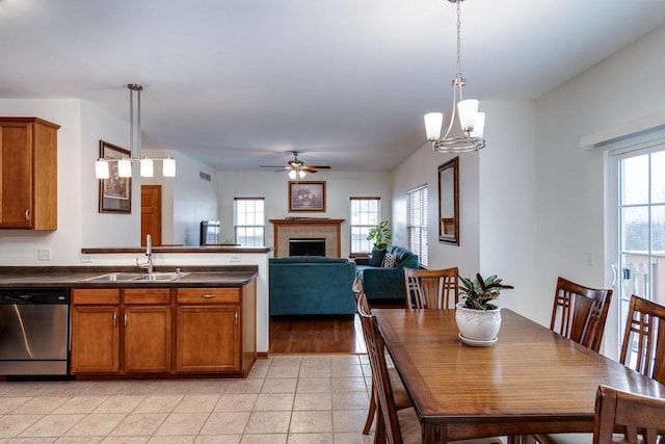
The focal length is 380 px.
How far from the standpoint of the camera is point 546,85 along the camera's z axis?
11.2ft

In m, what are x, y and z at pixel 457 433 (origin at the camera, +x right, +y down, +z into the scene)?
(0.40, 0.67, 1.20)

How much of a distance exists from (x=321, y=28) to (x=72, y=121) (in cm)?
288

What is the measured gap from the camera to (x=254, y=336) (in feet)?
12.3

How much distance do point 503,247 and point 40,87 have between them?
15.4ft

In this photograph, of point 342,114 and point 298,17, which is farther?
point 342,114

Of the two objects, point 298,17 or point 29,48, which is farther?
point 29,48

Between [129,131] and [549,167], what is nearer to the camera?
[549,167]

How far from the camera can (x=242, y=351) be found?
3.25 metres

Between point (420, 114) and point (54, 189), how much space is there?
3.87 m

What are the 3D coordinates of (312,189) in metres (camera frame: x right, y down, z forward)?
(-0.49, -0.78, 9.16)

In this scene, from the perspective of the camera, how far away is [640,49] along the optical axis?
8.42 feet

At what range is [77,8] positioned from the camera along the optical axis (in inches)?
85.5

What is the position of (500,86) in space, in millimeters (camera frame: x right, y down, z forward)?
(1534, -1235, 3436)

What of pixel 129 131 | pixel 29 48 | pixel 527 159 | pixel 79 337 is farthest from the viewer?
pixel 129 131

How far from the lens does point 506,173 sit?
3.89 meters

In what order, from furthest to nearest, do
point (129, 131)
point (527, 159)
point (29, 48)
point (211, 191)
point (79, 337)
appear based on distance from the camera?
point (211, 191)
point (129, 131)
point (527, 159)
point (79, 337)
point (29, 48)

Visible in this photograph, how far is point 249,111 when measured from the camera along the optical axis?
13.8 feet

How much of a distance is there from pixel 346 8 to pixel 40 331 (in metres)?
3.50

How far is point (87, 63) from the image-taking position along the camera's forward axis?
293 centimetres

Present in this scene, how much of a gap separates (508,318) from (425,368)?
44.2 inches

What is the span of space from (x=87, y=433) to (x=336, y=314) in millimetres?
3379

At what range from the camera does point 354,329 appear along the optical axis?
16.0ft
